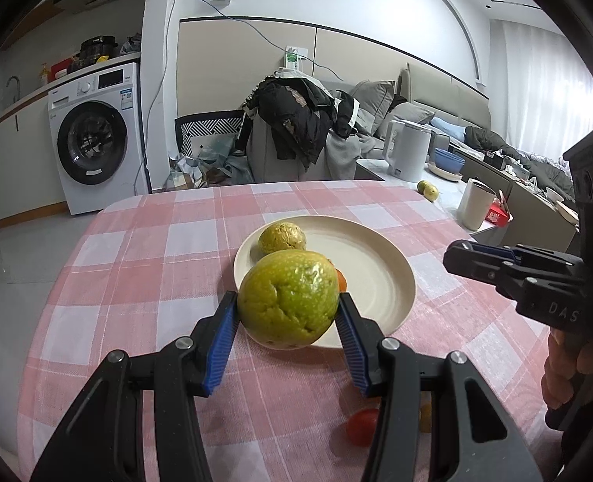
Taking depth into account, point [369, 48] and point [300, 325] are 2.3 m apart.
The estimated distance from point [378, 46] to point [382, 55] is 0.1 m.
Point [329, 46] lies at a distance from point [334, 224] of about 1.9 m.
When point [133, 274] and point [378, 46] are compared by distance to the camera, the closer is point [133, 274].
As far as I can tell, point [334, 224] is 0.3 m from the camera.
